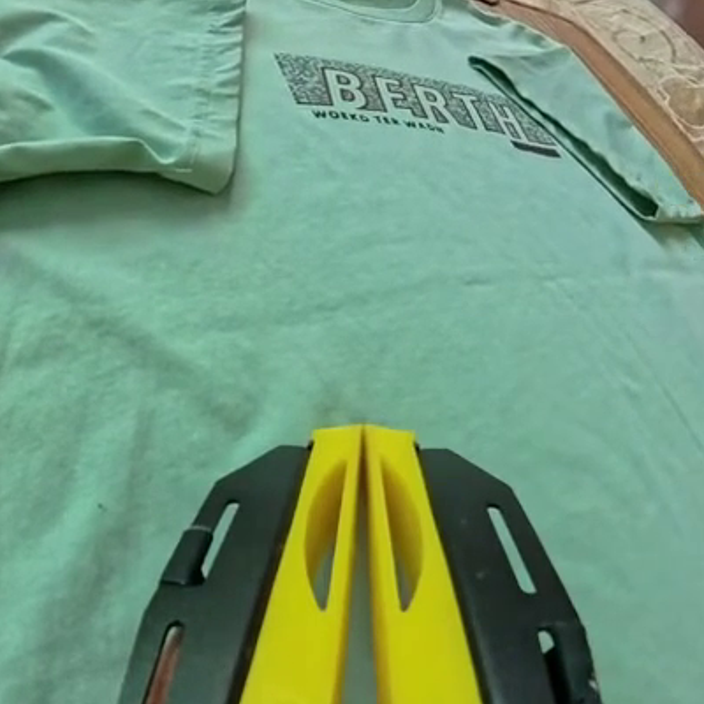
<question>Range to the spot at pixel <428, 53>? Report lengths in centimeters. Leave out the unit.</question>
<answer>44.2</answer>
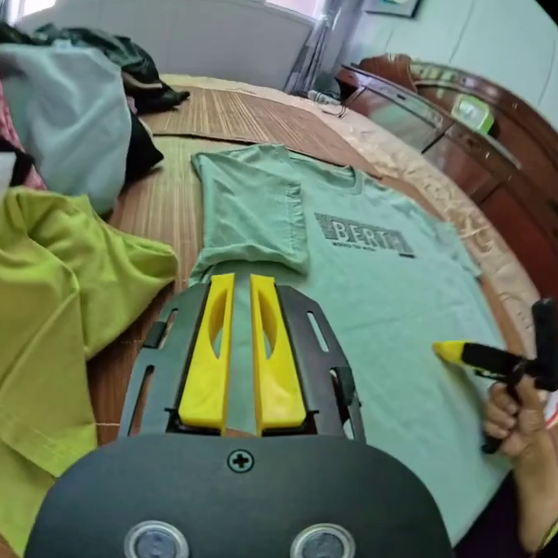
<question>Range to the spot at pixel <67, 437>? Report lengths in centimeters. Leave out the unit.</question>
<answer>10.7</answer>
